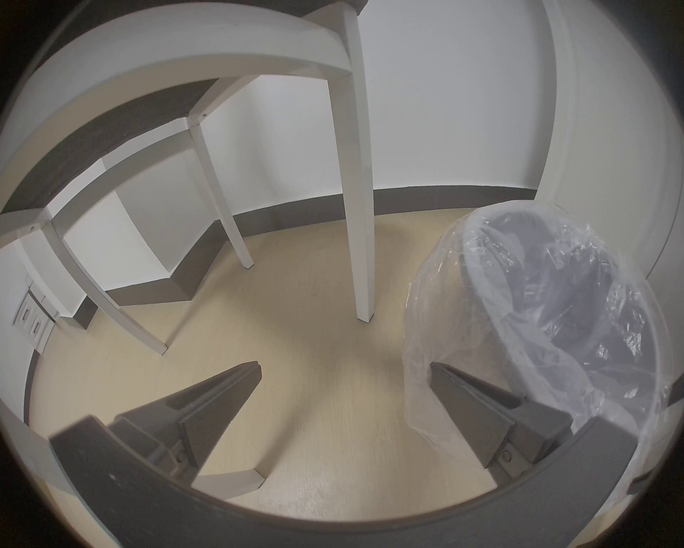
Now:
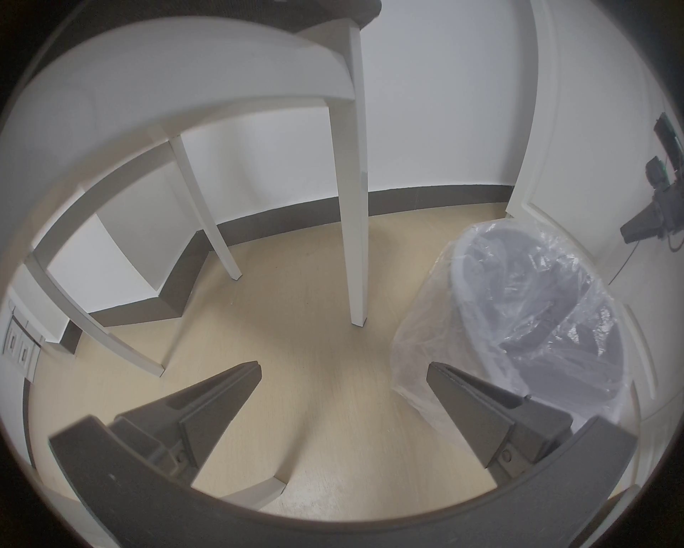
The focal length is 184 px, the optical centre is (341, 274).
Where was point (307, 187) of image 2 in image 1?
[324, 182]
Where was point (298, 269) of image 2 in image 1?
[309, 261]
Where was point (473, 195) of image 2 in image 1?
[495, 197]
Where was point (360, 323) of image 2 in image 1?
[366, 319]
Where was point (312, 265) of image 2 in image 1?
[323, 258]
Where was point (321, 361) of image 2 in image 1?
[320, 354]
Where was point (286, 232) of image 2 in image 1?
[302, 226]
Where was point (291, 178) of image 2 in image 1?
[308, 172]
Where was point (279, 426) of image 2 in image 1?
[268, 417]
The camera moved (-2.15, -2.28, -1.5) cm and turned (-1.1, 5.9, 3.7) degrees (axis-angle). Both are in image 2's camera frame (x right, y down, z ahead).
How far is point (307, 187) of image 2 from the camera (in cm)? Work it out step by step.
In image 1: (324, 182)
Lens distortion: small
With the camera's turn undone = (324, 182) rotated by (1.1, -5.9, -3.7) degrees = (298, 178)
Shift in x = 298 - 307 = -9 px, too small to triangulate
Estimated depth: about 53.8 cm
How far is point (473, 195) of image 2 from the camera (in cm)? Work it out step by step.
In image 1: (495, 197)
Lens distortion: too large to triangulate
Estimated depth: about 64.7 cm
